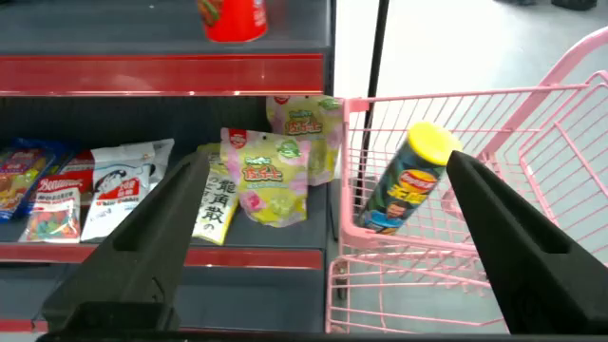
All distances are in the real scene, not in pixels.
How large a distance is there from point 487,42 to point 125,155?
2601 millimetres

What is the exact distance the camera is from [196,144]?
2.681 ft

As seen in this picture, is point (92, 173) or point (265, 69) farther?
point (92, 173)

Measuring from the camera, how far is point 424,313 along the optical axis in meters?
1.025

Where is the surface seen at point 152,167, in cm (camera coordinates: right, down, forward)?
(-34.9, -1.1, 73.5)

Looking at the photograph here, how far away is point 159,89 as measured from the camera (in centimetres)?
32.4

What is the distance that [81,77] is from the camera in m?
0.324

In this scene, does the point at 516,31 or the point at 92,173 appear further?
the point at 516,31

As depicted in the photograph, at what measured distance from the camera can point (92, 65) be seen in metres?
0.320

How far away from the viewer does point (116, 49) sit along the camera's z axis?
0.317m

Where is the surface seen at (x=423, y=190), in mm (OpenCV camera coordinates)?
(161, 24, 407)

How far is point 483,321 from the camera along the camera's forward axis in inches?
39.62

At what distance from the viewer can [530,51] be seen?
7.331 ft

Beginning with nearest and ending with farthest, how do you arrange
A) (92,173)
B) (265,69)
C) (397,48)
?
(265,69) < (92,173) < (397,48)

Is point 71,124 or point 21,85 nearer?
point 21,85

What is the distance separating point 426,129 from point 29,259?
2.678 feet

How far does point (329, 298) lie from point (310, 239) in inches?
15.31

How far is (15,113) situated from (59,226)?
348 millimetres

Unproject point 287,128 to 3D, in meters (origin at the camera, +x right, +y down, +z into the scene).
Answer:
(-0.028, -0.093, 0.672)

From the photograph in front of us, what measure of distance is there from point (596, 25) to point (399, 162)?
319.3cm

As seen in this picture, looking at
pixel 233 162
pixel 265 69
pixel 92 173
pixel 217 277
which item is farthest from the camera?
pixel 217 277

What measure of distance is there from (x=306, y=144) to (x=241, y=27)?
26.9cm

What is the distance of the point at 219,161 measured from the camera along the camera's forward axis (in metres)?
0.763
